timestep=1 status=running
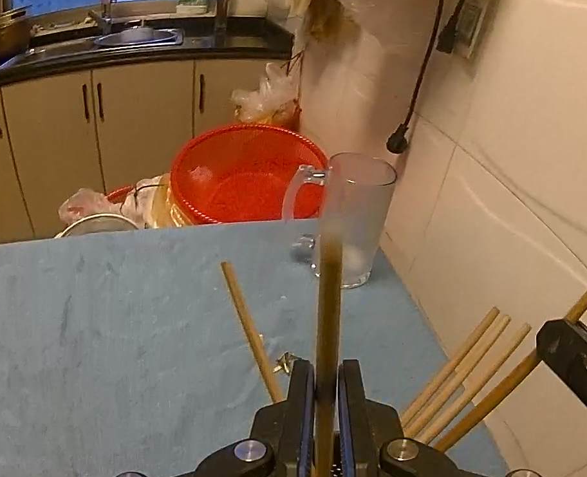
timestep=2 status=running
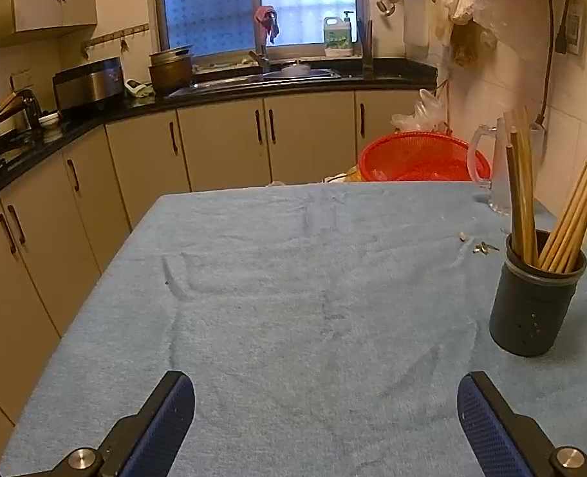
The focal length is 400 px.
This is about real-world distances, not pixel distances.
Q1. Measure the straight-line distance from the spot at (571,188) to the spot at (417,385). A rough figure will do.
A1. That's roughly 61 cm.

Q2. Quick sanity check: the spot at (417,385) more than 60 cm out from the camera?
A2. no

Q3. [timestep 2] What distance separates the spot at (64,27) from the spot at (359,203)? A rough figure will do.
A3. Best guess: 187 cm.

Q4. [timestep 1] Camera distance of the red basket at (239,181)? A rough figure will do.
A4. 93 cm or so.

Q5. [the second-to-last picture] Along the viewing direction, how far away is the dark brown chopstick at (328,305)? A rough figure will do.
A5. Its depth is about 10 cm.

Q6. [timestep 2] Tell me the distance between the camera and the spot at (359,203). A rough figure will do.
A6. Depth: 63 cm.

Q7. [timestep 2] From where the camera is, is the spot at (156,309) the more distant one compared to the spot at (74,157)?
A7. no

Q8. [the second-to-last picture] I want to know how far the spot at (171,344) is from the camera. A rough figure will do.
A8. I'd estimate 39 cm.

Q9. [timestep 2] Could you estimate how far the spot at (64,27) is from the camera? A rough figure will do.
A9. 154 cm.

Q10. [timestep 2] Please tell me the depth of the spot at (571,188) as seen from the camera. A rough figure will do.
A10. The spot at (571,188) sits about 65 cm away.

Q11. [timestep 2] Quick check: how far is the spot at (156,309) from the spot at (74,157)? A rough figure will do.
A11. They're about 121 cm apart.

